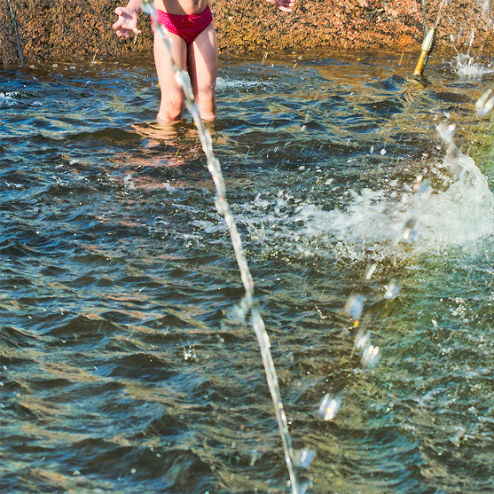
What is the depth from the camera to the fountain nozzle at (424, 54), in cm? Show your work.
Edges: (433, 27), (415, 75)
True span parallel to the image plane ≈ 25.8 cm
Span in pixels = sqrt((433 - 415)^2 + (75 - 27)^2) = 51 px
Focal length ≈ 1690 px
Distance = focal length * true span / span in pixels = 1690 * 25.8 / 51 = 854.9 cm
